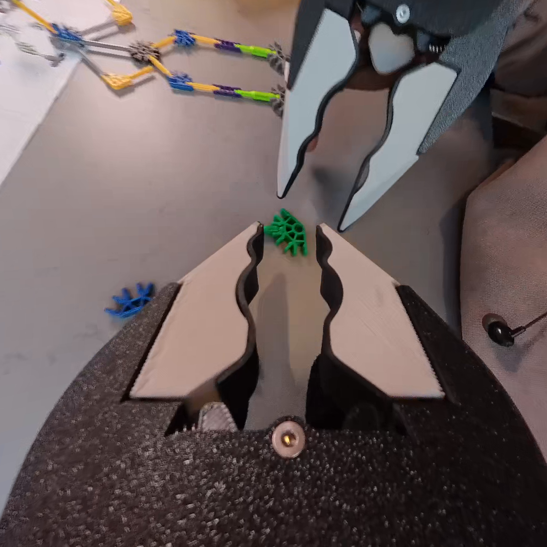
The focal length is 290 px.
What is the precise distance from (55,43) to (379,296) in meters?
0.291

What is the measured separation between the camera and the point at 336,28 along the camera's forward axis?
0.447 feet

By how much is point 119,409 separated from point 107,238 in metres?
0.146

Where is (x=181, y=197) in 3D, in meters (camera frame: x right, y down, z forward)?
(-0.062, -0.053, 0.199)

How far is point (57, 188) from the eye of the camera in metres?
0.188

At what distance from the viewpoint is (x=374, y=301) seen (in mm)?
87

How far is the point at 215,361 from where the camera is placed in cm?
7.3

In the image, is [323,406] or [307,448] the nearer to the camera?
[307,448]

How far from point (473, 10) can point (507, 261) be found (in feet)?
0.454

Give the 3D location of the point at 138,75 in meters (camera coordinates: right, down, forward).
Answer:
(-0.102, -0.152, 0.218)

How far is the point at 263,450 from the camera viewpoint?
0.173ft

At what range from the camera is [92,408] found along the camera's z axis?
2.57 inches

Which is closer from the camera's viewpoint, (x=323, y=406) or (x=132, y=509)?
(x=132, y=509)

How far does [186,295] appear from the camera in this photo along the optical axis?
0.093 m

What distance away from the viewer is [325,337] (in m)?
0.078

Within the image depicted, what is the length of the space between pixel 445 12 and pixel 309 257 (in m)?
0.145

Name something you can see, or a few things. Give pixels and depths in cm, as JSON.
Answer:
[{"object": "green fan-shaped connector", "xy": [287, 236], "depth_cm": 19.7}, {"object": "rod-and-connector model", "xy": [142, 52], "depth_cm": 22.4}, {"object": "black earbud", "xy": [499, 333], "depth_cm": 15.9}, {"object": "white instruction sheet", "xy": [8, 64], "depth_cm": 20.8}]
